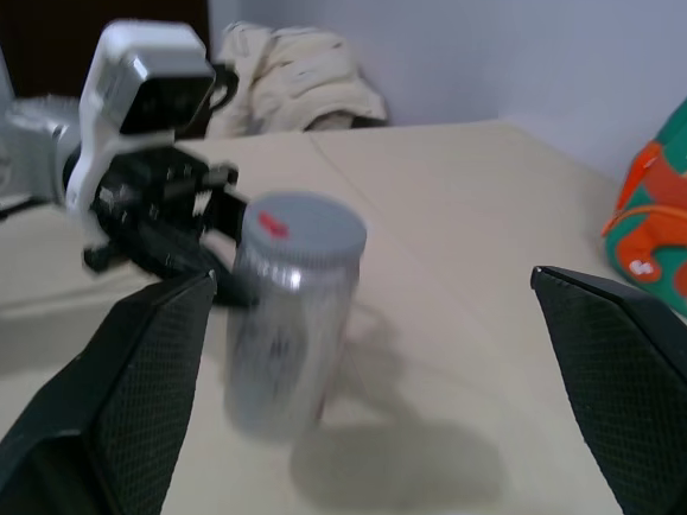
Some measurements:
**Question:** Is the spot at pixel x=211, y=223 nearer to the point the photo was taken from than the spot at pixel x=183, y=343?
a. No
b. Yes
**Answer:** a

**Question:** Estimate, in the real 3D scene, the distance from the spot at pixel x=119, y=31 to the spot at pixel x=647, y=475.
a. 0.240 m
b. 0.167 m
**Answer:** a

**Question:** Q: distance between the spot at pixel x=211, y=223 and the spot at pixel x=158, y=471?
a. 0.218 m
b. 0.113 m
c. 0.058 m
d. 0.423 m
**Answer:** a

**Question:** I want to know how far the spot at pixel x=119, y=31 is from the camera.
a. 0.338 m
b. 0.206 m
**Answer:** b

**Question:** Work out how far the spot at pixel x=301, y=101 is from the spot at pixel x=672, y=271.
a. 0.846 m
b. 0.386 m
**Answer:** a

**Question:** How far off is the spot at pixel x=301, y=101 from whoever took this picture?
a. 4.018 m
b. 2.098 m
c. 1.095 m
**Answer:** c

